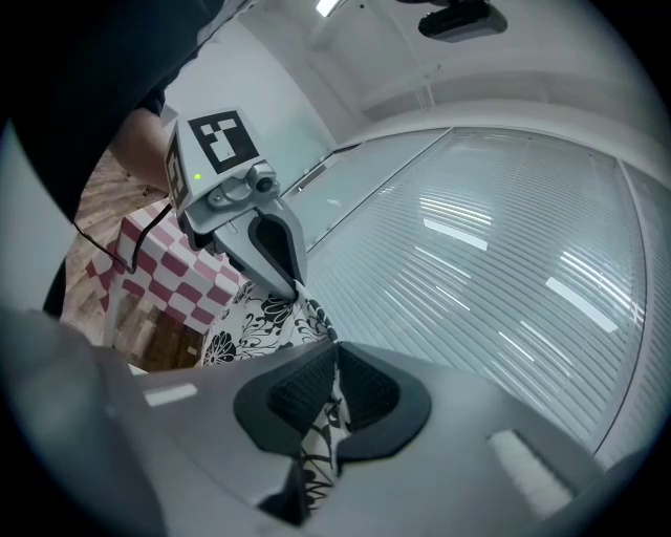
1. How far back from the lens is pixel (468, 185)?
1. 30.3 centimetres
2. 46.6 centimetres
2. 46.6 centimetres
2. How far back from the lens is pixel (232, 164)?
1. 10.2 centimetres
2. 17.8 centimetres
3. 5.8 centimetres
1. 10.2 centimetres
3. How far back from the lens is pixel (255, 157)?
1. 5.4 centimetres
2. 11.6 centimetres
2. 11.6 centimetres
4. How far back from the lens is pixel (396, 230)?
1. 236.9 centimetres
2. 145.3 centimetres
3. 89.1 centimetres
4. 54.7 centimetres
4. 54.7 centimetres
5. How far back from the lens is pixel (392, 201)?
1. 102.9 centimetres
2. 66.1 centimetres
2. 66.1 centimetres
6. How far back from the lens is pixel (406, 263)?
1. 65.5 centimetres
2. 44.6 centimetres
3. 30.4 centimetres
2. 44.6 centimetres
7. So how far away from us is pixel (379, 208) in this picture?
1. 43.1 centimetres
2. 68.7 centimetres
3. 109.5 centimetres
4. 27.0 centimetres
2. 68.7 centimetres
